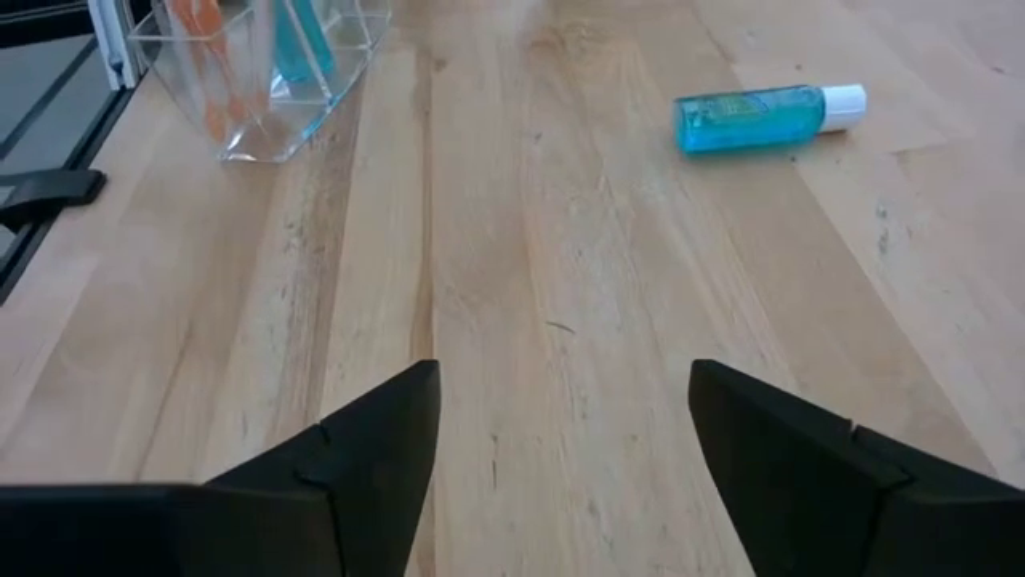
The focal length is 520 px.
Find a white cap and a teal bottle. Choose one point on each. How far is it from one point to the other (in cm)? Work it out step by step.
White cap: pixel (844, 96), depth ~ 25.9 cm
Teal bottle: pixel (734, 121), depth ~ 26.2 cm
Offset across the image ~ 5.7 cm
Depth offset = 26.2 - 25.9 = 0.3 cm
Straight-line distance = sqrt(offset across the image**2 + depth offset**2) = sqrt(5.7**2 + 0.3**2) = 5.7 cm
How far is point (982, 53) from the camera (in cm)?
29.9
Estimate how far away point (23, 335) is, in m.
0.257
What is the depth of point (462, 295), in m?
0.240
